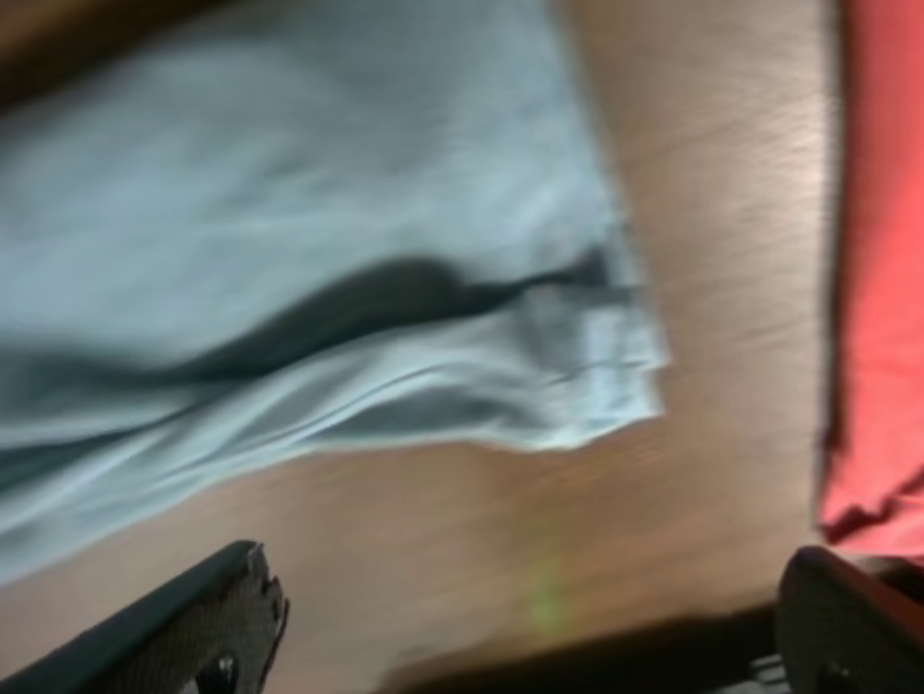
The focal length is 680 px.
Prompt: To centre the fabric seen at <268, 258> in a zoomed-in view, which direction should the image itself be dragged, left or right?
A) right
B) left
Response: A

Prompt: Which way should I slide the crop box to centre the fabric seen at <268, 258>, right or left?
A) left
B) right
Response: A

